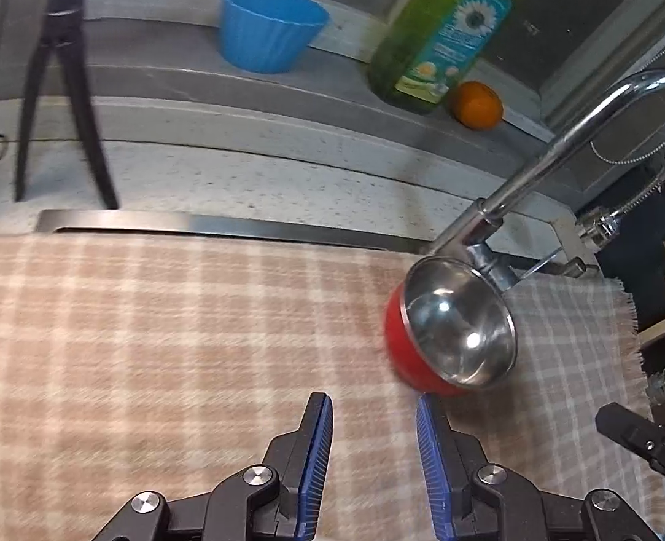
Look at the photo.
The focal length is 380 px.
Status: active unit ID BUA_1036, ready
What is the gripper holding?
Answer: Nothing, it's empty
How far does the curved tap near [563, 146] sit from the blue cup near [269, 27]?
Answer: Close to 27.2cm.
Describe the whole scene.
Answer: A checked cloth covers a surface beside a window ledge, with a red metal-lined bowl or cup resting on it near a chrome tap. On the ledge are a blue cup, a green bottle and a round orange fruit. Dark gripper fingers with blue inner faces reach in from the bottom.
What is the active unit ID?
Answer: BUA_1036
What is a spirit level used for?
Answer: It is used to check whether a surface is perfectly horizontal or vertical.
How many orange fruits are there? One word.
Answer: One
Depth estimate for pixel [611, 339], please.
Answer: I'd say 45.6cm.
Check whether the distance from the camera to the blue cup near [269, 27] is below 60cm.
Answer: yes
